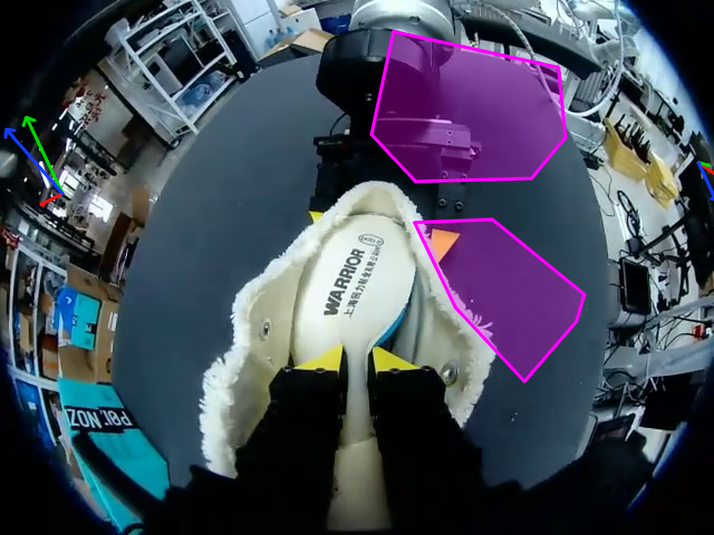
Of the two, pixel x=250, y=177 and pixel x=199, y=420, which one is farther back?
pixel x=250, y=177
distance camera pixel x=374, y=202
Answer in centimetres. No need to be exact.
17 cm
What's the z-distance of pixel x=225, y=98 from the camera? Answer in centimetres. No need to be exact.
209 cm
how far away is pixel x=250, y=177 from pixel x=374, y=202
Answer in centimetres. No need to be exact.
19 cm
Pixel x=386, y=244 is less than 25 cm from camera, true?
yes
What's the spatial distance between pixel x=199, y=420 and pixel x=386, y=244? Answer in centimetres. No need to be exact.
27 cm
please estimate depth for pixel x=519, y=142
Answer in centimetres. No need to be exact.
20 cm
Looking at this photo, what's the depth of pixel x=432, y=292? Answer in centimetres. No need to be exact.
11 cm
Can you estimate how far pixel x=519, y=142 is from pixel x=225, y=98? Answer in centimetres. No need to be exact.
328 cm
